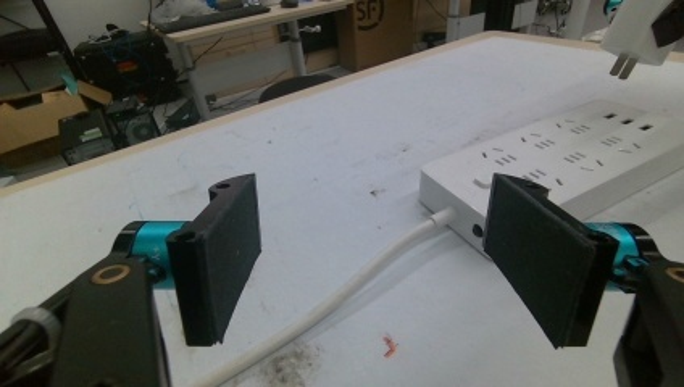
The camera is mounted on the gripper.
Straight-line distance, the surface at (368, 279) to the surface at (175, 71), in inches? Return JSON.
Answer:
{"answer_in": 101.3}
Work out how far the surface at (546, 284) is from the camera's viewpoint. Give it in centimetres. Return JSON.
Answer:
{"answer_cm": 8.2}
